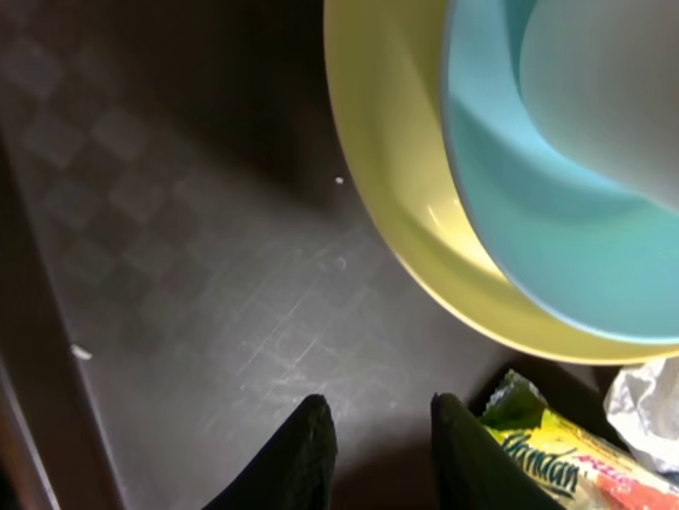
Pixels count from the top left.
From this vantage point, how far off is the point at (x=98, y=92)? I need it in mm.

About 124mm

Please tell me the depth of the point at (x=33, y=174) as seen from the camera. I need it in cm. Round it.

About 13cm

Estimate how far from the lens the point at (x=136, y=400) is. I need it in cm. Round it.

About 15cm

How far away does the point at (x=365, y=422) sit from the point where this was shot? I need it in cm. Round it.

About 16cm

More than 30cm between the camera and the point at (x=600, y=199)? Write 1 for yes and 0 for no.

0

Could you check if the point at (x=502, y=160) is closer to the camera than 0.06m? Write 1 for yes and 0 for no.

0

